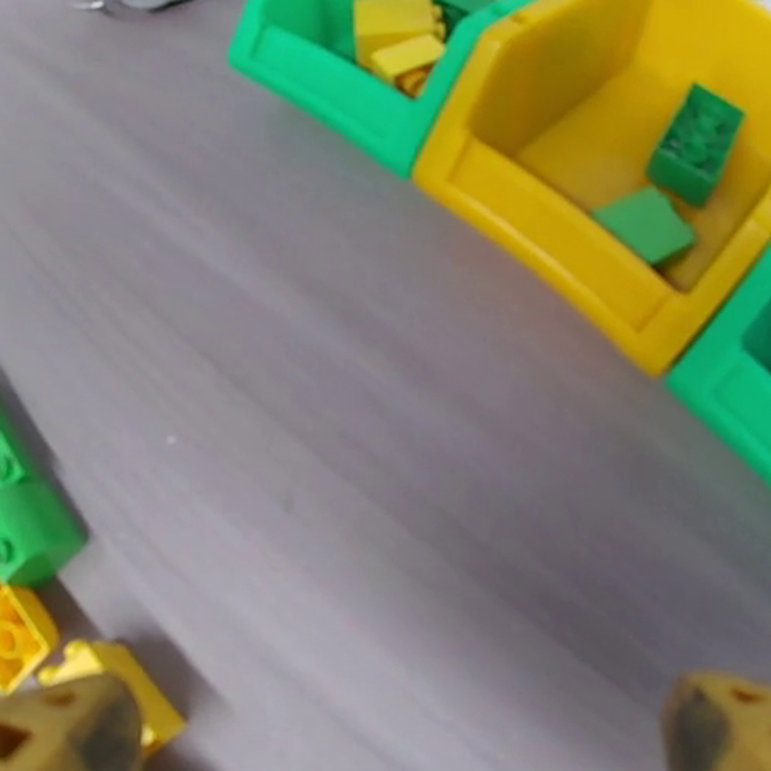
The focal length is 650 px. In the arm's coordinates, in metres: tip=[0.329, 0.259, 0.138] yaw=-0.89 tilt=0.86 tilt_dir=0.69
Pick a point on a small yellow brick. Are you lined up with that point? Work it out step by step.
Small yellow brick: pixel (386, 22)
Going straight down, the gripper lands at: (425, 679)
Error right in the picture ≈ -0.014 m
Error up in the picture ≈ 0.279 m
Picture right, in the arm's axes = (cos(yaw), sin(yaw)) = (cos(-0.89), sin(-0.89)) = (0.629, -0.777)
Picture up, in the arm's axes = (-sin(yaw), cos(yaw)) = (0.777, 0.629)
Move = error right × picture right + error up × picture up = -0.014 × (0.629, -0.777) + 0.279 × (0.777, 0.629) = (0.208, 0.186) m
Target = tip + move = (0.329, 0.259) + (0.208, 0.186) = (0.537, 0.445) m
Distance to move = √(0.208² + 0.186²) = 0.279 m
Lined up (within 0.02 m)? 0.279 ≥ 0.02, so no
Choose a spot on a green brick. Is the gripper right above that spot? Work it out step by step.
Green brick: pixel (25, 525)
Going straight down, the gripper lands at: (425, 679)
Error right in the picture ≈ -0.146 m
Error up in the picture ≈ 0.045 m
Picture right, in the arm's axes = (cos(yaw), sin(yaw)) = (cos(-0.89), sin(-0.89)) = (0.629, -0.777)
Picture up, in the arm's axes = (-sin(yaw), cos(yaw)) = (0.777, 0.629)
Move = error right × picture right + error up × picture up = -0.146 × (0.629, -0.777) + 0.045 × (0.777, 0.629) = (-0.057, 0.142) m
Target = tip + move = (0.329, 0.259) + (-0.057, 0.142) = (0.272, 0.401) m
Distance to move = √((-0.057)² + 0.142²) = 0.153 m
Lined up (within 0.02 m)? 0.153 ≥ 0.02, so no
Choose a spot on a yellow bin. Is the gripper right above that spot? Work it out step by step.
Yellow bin: pixel (572, 87)
Going straight down, the gripper lands at: (425, 679)
Error right in the picture ≈ 0.072 m
Error up in the picture ≈ 0.245 m
Picture right, in the arm's axes = (cos(yaw), sin(yaw)) = (cos(-0.89), sin(-0.89)) = (0.629, -0.777)
Picture up, in the arm's axes = (-sin(yaw), cos(yaw)) = (0.777, 0.629)
Move = error right × picture right + error up × picture up = 0.072 × (0.629, -0.777) + 0.245 × (0.777, 0.629) = (0.236, 0.098) m
Target = tip + move = (0.329, 0.259) + (0.236, 0.098) = (0.565, 0.357) m
Distance to move = √(0.236² + 0.098²) = 0.256 m
Lined up (within 0.02 m)? 0.256 ≥ 0.02, so no
